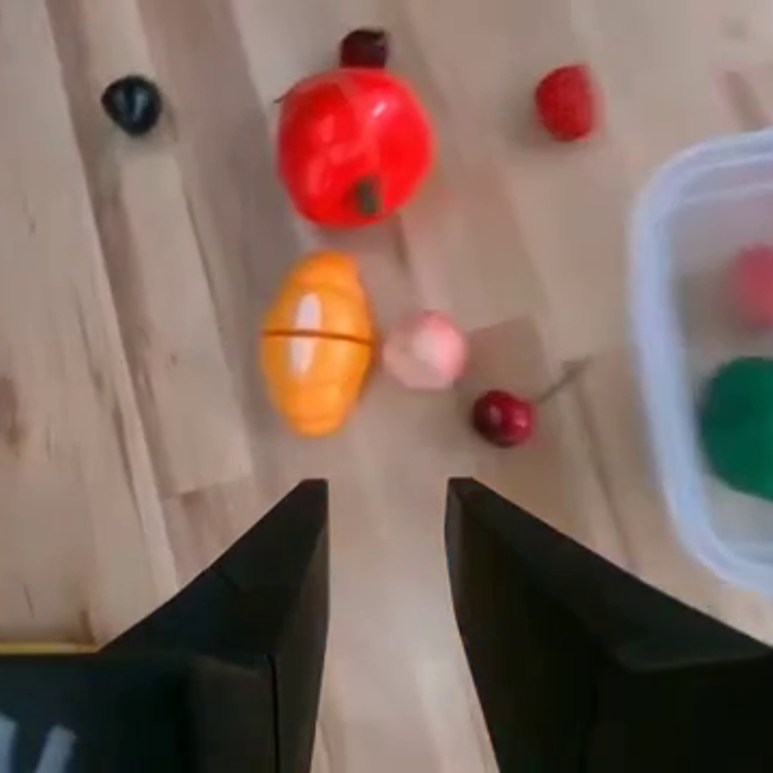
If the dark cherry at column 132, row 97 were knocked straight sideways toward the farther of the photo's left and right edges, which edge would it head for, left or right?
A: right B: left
A
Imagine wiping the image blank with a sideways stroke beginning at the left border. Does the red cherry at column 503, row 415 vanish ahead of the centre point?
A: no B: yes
A
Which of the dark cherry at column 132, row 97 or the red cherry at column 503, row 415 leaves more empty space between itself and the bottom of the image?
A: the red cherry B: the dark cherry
B
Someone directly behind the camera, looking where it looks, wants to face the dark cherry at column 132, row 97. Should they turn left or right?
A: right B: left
B
